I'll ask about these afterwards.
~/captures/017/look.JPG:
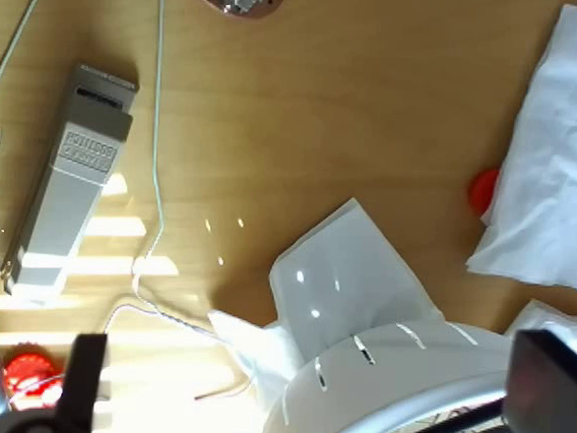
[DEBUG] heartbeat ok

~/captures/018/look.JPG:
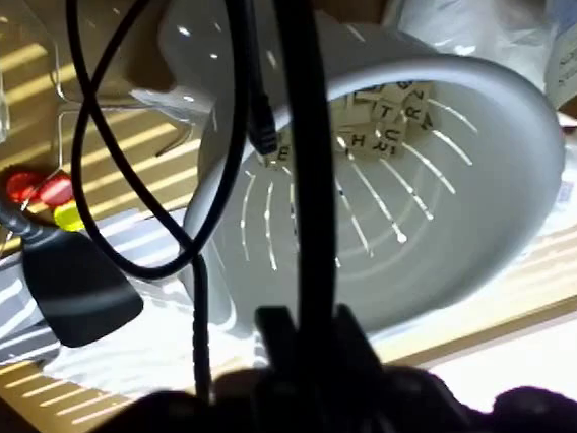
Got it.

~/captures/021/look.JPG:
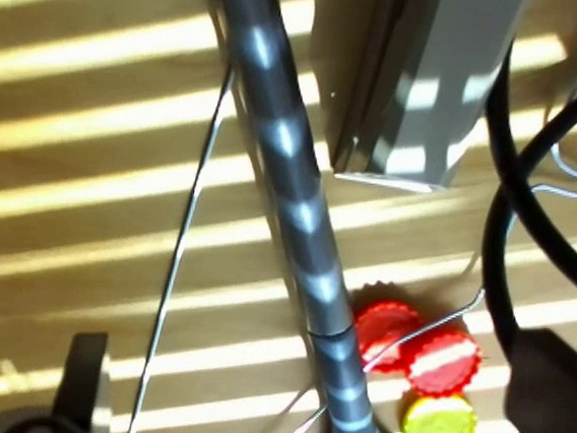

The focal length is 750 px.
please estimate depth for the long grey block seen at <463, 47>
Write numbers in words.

twenty-five centimetres

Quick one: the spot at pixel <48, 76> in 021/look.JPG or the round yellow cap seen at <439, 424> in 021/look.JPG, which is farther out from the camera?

the round yellow cap seen at <439, 424> in 021/look.JPG

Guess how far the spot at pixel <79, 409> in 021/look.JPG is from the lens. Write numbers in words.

twelve centimetres

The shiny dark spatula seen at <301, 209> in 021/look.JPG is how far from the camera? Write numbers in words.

twenty-seven centimetres

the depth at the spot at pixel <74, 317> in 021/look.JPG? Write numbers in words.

thirty centimetres

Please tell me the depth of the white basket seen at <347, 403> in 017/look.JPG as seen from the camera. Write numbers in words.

thirty-seven centimetres

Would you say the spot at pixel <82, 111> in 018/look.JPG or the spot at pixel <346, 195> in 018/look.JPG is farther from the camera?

the spot at pixel <346, 195> in 018/look.JPG

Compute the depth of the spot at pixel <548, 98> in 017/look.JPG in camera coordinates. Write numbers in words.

forty-six centimetres

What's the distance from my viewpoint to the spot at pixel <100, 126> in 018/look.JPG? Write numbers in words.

fifty-seven centimetres

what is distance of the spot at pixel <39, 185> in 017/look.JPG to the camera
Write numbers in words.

thirty-nine centimetres

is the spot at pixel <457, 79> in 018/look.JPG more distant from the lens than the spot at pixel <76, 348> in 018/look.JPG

no

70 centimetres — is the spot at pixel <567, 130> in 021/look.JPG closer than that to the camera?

yes

